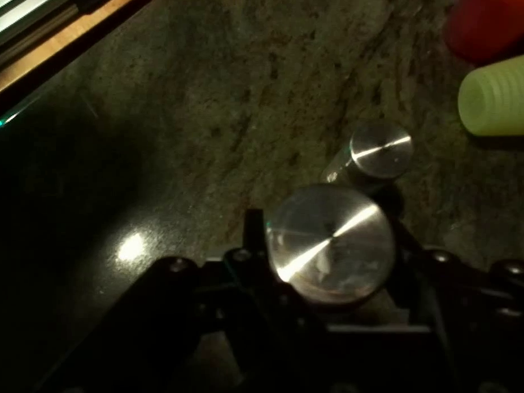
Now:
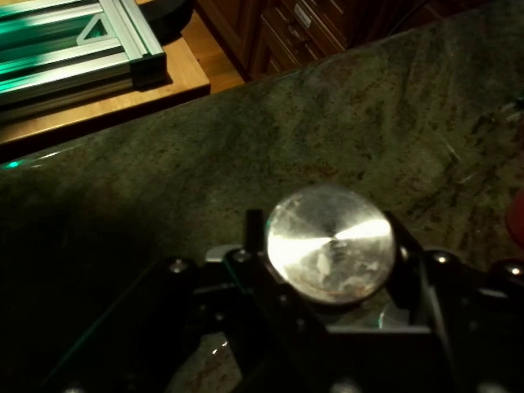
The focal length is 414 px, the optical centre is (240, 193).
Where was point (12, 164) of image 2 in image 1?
[2, 120]
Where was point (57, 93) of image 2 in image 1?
[13, 39]
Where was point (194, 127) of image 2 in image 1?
[153, 34]
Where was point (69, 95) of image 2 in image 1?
[24, 38]
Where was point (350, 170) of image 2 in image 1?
[304, 33]
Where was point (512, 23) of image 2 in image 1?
out of view
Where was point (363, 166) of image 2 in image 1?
[315, 25]
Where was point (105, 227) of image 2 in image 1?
[110, 147]
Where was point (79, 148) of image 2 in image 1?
[58, 85]
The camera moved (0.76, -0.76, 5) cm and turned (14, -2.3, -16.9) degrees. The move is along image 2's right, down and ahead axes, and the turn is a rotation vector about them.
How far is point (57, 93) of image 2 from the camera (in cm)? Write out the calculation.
In image 1: (13, 39)
Lens distortion: small
Corrected for the turn = (13, 39) rotated by (-14, 2.3, 16.9) degrees = (85, 96)
Disparity in x = 85 − 57 = 28 px
Pixels from centre = 85 − 240 = -155 px
Depth = (focal length × move right − pixels from centre × move ahead) / disparity = (414 × 0.76 − (-155) × 5) / 28 = (314.64 − (-775)) / 28 = 1089.64 / 28 = 38.9 cm
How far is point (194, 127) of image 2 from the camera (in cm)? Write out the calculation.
In image 1: (153, 34)
Lens distortion: small
Corrected for the turn = (153, 34) rotated by (-14, 2.3, 16.9) degrees = (207, 127)
Disparity in x = 207 − 194 = 13 px
Pixels from centre = 207 − 240 = -33 px
Depth = (focal length × move right − pixels from centre × move ahead) / disparity = (414 × 0.76 − (-33) × 5) / 13 = (314.64 − (-165)) / 13 = 479.64 / 13 = 36.9 cm
